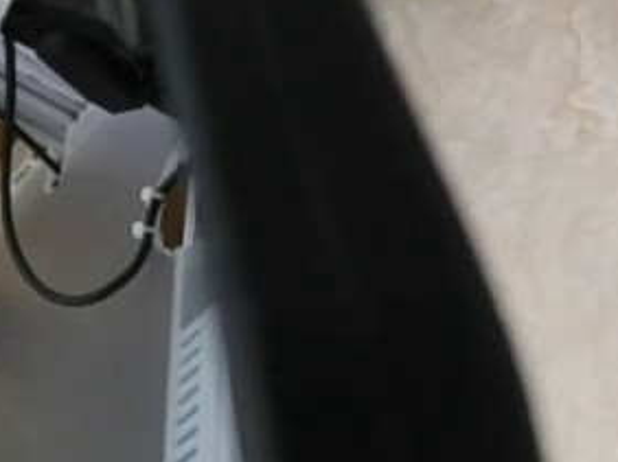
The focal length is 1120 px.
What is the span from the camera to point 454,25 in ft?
1.54

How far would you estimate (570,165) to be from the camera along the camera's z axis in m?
0.37

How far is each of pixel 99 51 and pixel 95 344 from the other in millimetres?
210

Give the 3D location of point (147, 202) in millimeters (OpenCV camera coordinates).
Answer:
(-91, -16, 633)

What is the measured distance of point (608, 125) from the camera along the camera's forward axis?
14.40 inches

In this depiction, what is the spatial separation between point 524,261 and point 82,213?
425mm

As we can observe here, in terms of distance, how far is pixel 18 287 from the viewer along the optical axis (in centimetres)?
77.9

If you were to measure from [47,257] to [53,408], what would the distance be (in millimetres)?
146

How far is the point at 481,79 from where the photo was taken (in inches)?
17.27

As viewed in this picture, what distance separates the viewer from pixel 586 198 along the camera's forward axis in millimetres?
359

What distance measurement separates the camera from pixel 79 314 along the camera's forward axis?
66.5 cm

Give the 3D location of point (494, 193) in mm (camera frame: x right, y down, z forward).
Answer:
(67, -13, 401)

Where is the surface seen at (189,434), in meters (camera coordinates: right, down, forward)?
(-0.053, 0.090, 0.495)

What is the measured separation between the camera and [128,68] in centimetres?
48.8

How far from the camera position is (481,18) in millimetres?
455

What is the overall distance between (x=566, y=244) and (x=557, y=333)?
32 mm

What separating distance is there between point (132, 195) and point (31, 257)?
14.3 cm
